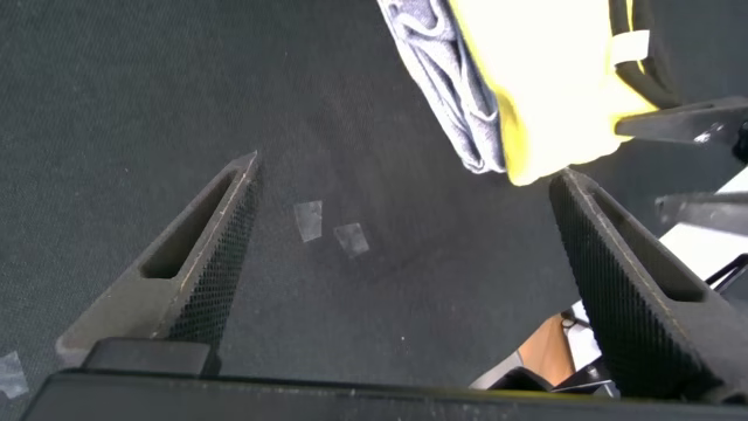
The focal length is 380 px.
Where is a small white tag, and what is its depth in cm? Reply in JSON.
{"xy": [629, 46], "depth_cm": 25.1}
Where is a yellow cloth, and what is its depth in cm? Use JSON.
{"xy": [539, 40], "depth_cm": 23.7}
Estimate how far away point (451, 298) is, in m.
0.325
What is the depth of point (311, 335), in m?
0.281
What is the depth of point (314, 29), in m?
0.269
